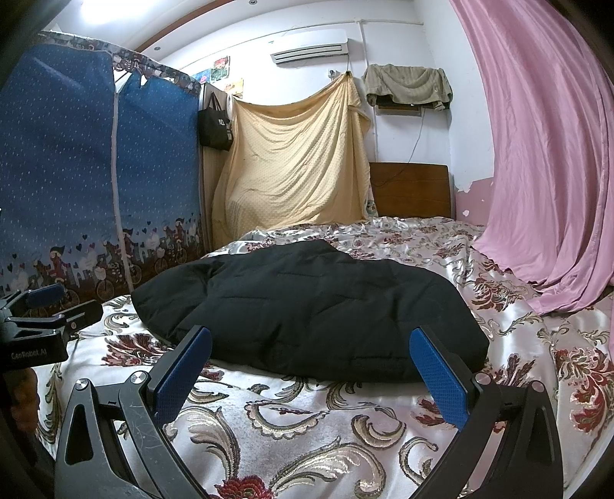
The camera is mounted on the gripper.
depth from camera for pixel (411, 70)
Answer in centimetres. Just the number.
147
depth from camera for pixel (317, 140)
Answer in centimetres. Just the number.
170
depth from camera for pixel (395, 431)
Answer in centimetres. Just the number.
13
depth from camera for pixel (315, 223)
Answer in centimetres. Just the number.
150
